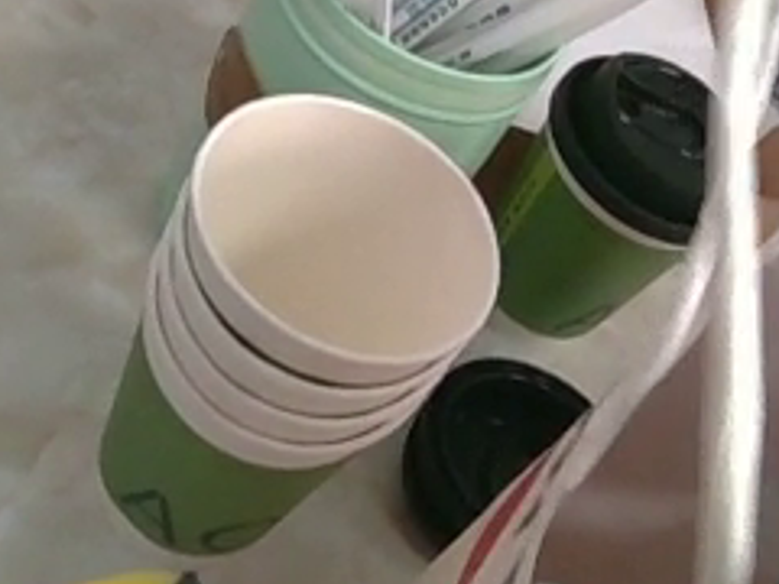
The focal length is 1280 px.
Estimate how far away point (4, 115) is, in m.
0.51
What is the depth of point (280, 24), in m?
0.42
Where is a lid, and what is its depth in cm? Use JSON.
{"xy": [631, 115], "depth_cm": 48.6}
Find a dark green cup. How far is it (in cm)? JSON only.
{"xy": [602, 206], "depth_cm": 47.4}
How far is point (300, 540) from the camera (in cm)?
45.0
